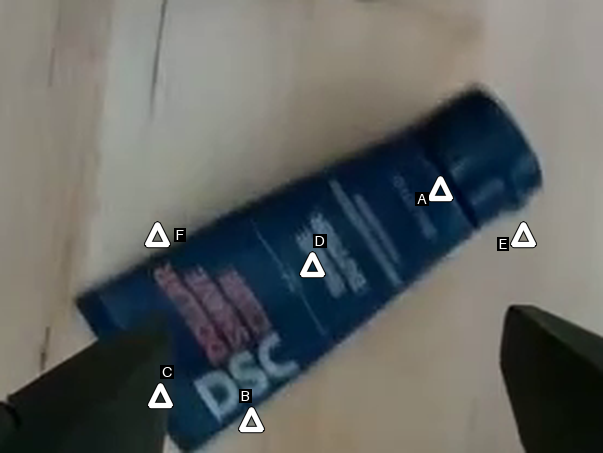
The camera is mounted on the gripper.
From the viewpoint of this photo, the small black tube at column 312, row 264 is 156mm away.
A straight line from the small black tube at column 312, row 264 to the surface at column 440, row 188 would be 32mm long.
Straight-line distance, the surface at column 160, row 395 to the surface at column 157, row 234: 73mm.
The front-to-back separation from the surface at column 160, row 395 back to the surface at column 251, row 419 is 72mm.
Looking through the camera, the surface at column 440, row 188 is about 152mm away.
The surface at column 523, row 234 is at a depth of 178mm.
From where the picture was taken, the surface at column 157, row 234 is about 165mm away.
